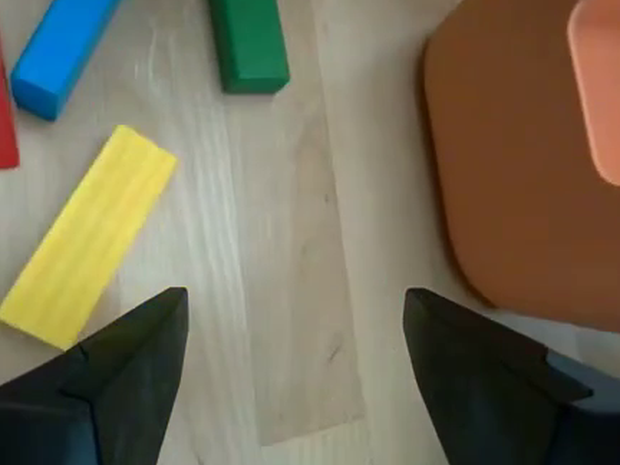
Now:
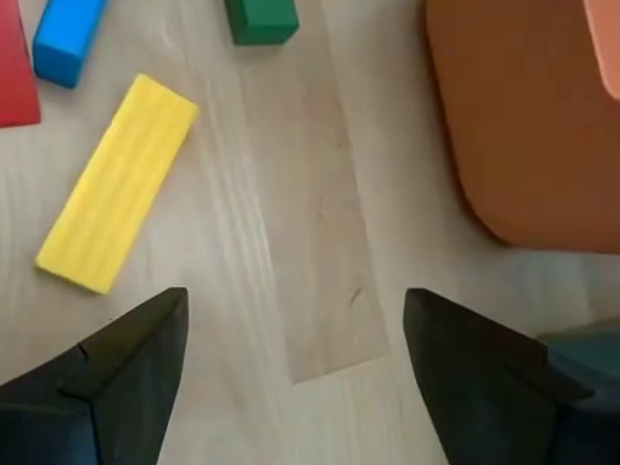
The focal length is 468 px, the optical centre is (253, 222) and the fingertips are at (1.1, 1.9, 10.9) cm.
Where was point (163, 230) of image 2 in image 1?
[134, 282]
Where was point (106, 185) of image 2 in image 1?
[76, 238]
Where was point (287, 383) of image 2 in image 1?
[255, 446]
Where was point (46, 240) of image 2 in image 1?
[10, 293]
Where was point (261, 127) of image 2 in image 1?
[246, 177]
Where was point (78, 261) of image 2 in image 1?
[41, 316]
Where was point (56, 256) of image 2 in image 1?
[19, 309]
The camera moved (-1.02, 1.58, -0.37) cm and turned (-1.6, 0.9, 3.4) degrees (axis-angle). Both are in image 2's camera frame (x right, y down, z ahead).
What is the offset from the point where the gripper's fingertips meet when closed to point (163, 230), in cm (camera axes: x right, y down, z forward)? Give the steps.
Same point in image 1: (134, 282)
Lens distortion: small
With the camera's turn undone = (134, 282) rotated by (1.6, -0.9, -3.4) degrees = (130, 276)
Disparity in y = 276 - 230 = 46 px
Pixels from centre = 276 - 222 = 54 px
Depth = (focal length × move down - pixels from centre × move ahead) / disparity = (468 × 1.58 - 54 × (-0.37)) / 46 = (739.44 - (-19.98)) / 46 = 759.42 / 46 = 16.5 cm
Right of the camera = (x - centre x) × depth / focal length = (163 - 253) × 16.5 / 468 = -3.2 cm
Down from the camera = (y - centre y) × depth / focal length = (230 - 222) × 16.5 / 468 = 0.3 cm
From the fingertips = (right, down, depth) - fingertips = (-3.2, 0.3, 16.5) - (1.1, 1.9, 10.9) = (-4.3, -1.6, 5.6) cm
Is that point where the fingertips would close? no
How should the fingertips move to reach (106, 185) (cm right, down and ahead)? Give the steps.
Same point in image 1: (76, 238)
Lens distortion: small
With the camera's turn undone = (76, 238) rotated by (1.6, -0.9, -3.4) degrees = (69, 236)
Disparity in y = 236 - 185 = 51 px
Pixels from centre = 236 - 222 = 14 px
Depth = (focal length × move down - pixels from centre × move ahead) / disparity = (468 × 1.58 - 14 × (-0.37)) / 51 = (739.44 - (-5.18)) / 51 = 744.62 / 51 = 14.6 cm
Right of the camera = (x - centre x) × depth / focal length = (106 - 253) × 14.6 / 468 = -4.6 cm
Down from the camera = (y - centre y) × depth / focal length = (185 - 222) × 14.6 / 468 = -1.2 cm
From the fingertips = (right, down, depth) - fingertips = (-4.6, -1.2, 14.6) - (1.1, 1.9, 10.9) = (-5.7, -3.1, 3.7) cm
Is that point where the fingertips would close? no
